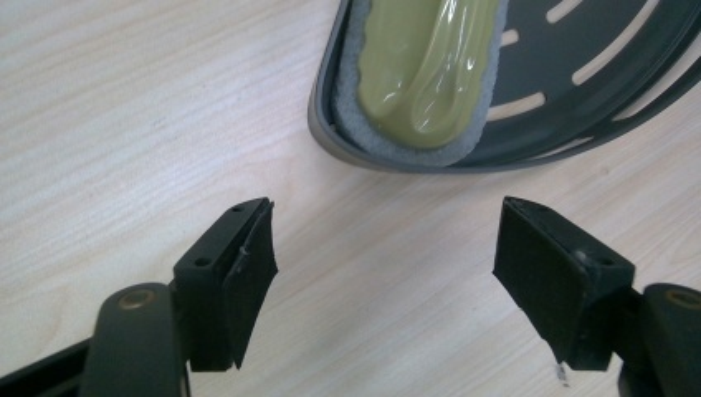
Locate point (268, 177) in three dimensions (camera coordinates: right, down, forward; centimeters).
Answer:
(-4.3, -1.1, 18.7)

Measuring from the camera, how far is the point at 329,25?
190mm

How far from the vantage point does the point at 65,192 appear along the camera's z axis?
0.170m

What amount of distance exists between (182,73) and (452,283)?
0.605 feet

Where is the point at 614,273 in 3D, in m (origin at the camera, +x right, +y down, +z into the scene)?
(0.049, 0.014, 0.066)

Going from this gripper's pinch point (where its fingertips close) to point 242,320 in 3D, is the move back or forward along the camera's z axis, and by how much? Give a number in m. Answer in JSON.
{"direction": "back", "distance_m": 0.038}

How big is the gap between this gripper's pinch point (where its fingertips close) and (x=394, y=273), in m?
0.097

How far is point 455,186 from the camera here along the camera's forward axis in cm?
20.7

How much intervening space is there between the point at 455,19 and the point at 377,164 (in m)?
0.073

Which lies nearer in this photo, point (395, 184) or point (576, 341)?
point (576, 341)

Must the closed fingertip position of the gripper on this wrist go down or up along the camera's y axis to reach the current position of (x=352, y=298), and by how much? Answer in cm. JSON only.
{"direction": "down", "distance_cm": 4.8}

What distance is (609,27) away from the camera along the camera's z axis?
221 millimetres

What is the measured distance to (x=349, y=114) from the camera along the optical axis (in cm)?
16.9

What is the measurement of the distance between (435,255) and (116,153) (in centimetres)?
17.5

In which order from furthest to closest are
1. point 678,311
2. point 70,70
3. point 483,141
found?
1. point 483,141
2. point 70,70
3. point 678,311

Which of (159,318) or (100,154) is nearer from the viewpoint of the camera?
(159,318)

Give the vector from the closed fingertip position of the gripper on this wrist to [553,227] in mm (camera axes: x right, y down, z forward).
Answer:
(37, -1, -31)

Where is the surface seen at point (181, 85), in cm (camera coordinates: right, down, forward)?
(-8.4, -5.7, 17.8)

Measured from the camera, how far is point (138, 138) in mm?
174

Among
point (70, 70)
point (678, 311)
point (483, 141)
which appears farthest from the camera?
point (483, 141)

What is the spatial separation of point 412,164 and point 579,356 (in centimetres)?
11.4

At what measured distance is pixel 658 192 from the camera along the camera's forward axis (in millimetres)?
235

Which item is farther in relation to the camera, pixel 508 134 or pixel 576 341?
pixel 508 134

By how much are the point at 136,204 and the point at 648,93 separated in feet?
0.993

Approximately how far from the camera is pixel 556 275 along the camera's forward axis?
0.076 metres

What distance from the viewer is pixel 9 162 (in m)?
0.165

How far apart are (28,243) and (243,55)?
136 millimetres
